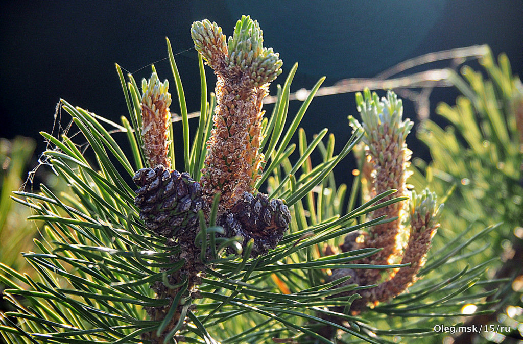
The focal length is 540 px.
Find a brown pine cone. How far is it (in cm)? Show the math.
Position in the image: (257, 221)
Endpoints: (218, 218), (288, 224)
Size in pixels = √((288 - 218)² + (224 - 218)²) = 70 px
Real size ≈ 3.3 cm
Distance from the camera = focal length · real size / size in pixels = 540 · 3.3 / 70 = 25.5 cm
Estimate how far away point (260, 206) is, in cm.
25.1
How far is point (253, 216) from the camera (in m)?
0.25
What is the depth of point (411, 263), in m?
0.30
